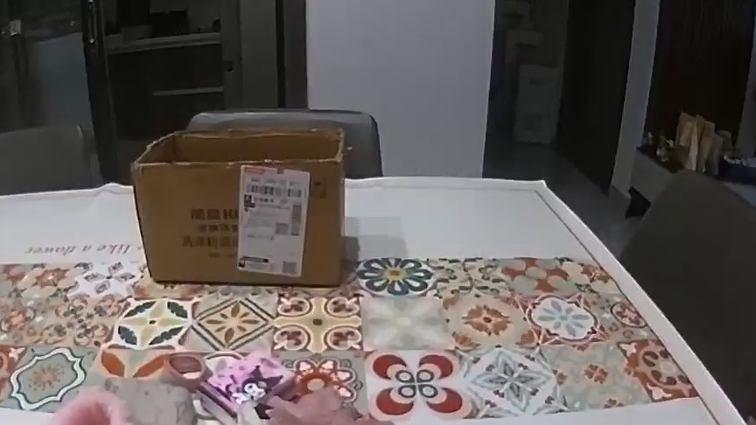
Q: Is the breadth of the white shipping label smaller than 3 centimeters? True or false?
A: False
Q: Q: distance between the white shipping label at (270,195) and the tiled runner at (474,337)? (Unit: cm)
A: Straight line: 25.6 centimeters.
